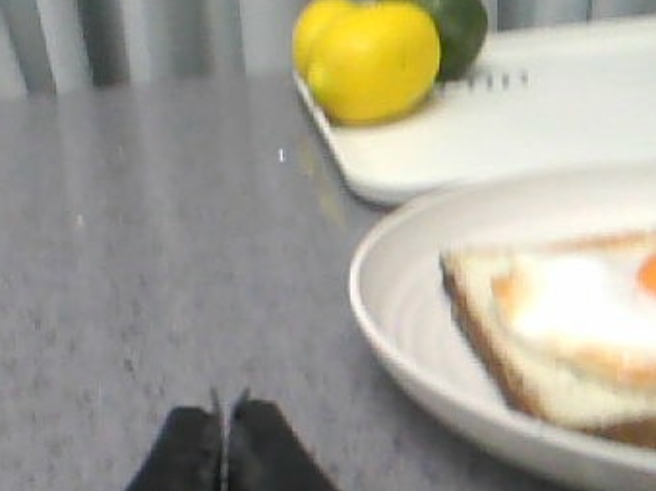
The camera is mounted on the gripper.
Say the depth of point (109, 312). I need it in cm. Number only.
35.0
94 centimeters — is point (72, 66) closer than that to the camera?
yes
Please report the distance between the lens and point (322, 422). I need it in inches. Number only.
11.0
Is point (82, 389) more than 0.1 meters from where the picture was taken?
yes
